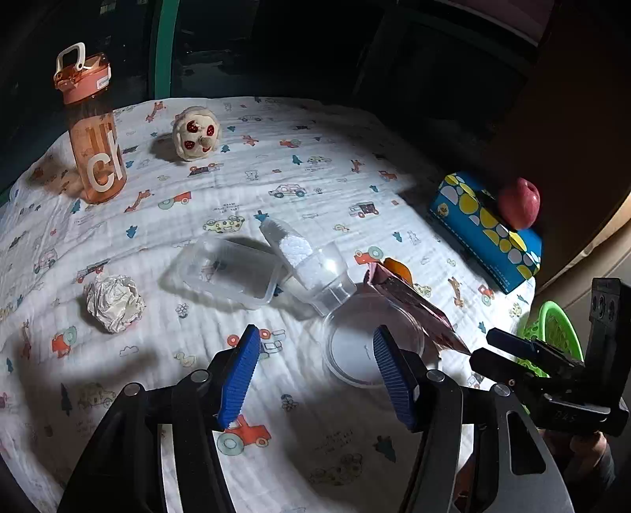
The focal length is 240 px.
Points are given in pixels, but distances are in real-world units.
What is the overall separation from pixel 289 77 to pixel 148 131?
15.17 inches

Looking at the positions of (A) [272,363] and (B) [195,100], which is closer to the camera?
(A) [272,363]

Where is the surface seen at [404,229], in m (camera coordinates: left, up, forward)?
(-0.139, 0.062, 0.358)

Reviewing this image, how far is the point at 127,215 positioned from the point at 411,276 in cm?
37.7

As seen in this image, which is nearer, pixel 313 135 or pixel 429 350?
pixel 429 350

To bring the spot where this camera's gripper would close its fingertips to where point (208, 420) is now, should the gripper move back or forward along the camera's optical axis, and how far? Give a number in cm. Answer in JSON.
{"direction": "back", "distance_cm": 7.2}

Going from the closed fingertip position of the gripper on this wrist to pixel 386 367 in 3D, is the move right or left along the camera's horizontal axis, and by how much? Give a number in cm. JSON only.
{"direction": "right", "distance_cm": 3.2}

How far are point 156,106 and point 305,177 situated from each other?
36.6 cm

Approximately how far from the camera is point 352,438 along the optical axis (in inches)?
6.88

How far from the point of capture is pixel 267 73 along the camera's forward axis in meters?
0.46

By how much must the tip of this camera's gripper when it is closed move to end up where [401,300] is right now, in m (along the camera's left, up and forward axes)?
(-0.077, 0.007, 0.073)

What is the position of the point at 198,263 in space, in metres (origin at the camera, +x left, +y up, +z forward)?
(0.124, 0.006, 0.238)

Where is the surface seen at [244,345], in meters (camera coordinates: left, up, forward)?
(0.031, -0.034, 0.101)

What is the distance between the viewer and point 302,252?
20.0 cm

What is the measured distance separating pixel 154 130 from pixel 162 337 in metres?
0.44

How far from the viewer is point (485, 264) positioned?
353 mm

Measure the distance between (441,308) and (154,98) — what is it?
647mm

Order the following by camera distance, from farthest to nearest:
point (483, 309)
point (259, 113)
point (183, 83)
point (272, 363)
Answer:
point (259, 113) > point (183, 83) > point (483, 309) > point (272, 363)

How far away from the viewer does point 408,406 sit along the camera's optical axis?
0.220 feet

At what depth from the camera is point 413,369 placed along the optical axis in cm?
8.3

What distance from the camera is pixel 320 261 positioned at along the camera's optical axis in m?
0.21

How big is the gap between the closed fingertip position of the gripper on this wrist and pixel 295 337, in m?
0.10

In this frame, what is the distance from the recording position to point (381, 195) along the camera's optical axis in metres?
0.40

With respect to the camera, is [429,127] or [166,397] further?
[429,127]

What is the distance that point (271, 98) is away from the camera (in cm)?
51.6

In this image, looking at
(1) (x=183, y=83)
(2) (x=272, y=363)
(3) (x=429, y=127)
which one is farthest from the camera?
(3) (x=429, y=127)

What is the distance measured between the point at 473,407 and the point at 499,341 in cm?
18.6
